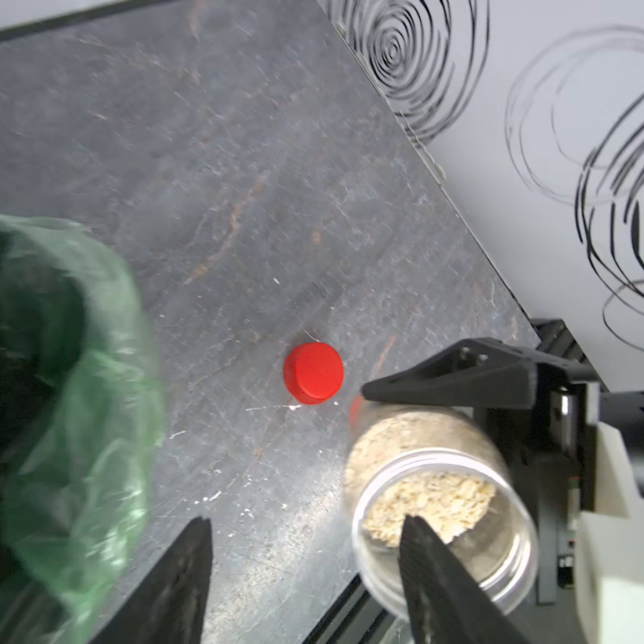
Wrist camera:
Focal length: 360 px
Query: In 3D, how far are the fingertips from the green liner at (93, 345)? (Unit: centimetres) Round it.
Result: 12
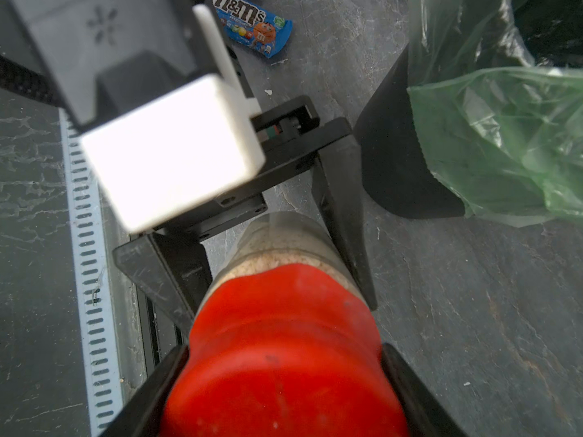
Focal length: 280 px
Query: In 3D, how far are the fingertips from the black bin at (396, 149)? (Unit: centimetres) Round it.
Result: 22
